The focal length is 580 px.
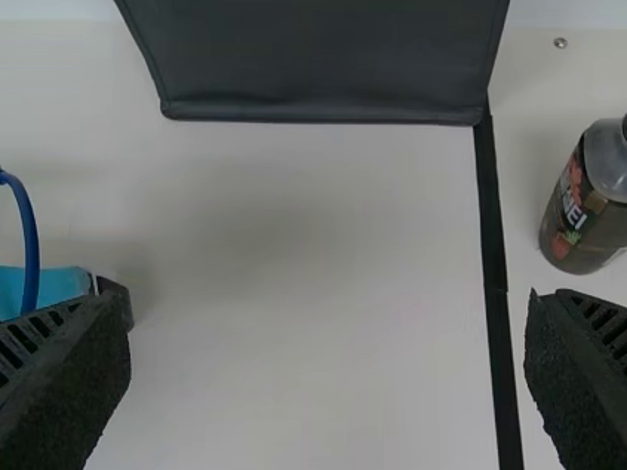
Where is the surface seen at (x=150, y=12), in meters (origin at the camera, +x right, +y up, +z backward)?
(-0.124, 0.170, -0.468)

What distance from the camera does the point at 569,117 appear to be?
0.542 meters

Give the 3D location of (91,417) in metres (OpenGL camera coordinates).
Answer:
(-0.037, -0.030, -0.099)

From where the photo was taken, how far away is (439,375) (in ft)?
1.415

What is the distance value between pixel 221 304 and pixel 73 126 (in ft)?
0.776

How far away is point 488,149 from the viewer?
52.9 centimetres

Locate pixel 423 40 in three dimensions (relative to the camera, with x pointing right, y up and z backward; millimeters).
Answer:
(89, 156, -471)

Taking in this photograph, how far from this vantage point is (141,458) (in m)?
0.418

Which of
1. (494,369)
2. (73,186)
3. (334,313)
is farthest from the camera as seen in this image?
(73,186)

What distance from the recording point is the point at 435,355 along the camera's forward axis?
43.9cm

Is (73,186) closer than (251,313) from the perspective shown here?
No

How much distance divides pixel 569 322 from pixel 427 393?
13.77 inches

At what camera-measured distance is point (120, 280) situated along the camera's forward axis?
1.602ft

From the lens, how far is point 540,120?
542 millimetres

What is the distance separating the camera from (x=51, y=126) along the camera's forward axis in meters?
0.571

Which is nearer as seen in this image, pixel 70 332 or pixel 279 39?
pixel 70 332

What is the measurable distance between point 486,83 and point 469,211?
114 mm

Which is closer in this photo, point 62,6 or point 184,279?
point 184,279

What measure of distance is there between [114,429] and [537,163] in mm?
415

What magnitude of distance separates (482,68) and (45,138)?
400 millimetres

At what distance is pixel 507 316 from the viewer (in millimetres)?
451

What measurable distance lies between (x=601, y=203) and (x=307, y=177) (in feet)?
0.823

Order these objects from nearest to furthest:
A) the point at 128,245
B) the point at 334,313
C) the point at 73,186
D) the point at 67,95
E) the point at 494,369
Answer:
the point at 494,369 → the point at 334,313 → the point at 128,245 → the point at 73,186 → the point at 67,95
